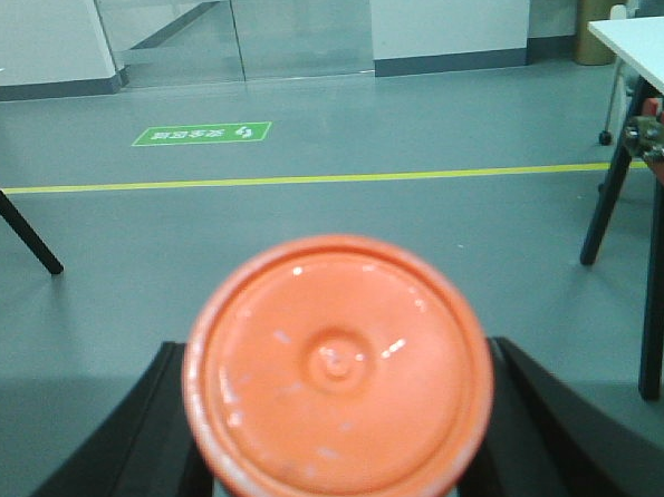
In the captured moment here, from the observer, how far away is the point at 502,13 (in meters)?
3.20

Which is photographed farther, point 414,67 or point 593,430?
point 414,67

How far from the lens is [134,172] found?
106.36 inches

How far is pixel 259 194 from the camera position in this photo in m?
2.36

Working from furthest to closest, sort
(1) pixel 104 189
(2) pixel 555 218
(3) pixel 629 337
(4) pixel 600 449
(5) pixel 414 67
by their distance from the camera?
(5) pixel 414 67, (1) pixel 104 189, (2) pixel 555 218, (3) pixel 629 337, (4) pixel 600 449

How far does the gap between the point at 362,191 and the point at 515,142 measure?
76.6 cm

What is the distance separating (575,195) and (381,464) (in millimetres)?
2201

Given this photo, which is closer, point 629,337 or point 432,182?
point 629,337

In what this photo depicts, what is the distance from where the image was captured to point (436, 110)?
9.570 feet

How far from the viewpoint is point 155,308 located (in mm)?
1775

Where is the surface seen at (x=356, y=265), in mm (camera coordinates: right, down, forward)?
(4, 3, 97)

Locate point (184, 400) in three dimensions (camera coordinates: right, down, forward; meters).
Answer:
(-0.023, 0.023, 0.086)

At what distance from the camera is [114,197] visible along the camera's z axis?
2512 mm

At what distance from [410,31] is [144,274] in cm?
226.1

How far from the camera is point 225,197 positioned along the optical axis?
2.37m

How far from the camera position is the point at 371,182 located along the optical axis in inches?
92.34

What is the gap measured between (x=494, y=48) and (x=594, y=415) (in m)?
3.57

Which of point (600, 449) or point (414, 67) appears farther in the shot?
point (414, 67)

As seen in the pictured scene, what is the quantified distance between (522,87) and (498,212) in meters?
1.34

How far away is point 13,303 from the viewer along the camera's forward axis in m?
1.90

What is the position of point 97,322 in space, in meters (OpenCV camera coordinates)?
(-0.735, 0.232, 1.748)

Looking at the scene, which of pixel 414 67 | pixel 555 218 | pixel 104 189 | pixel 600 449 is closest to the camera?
pixel 600 449

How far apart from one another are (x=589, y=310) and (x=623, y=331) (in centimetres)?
10.5
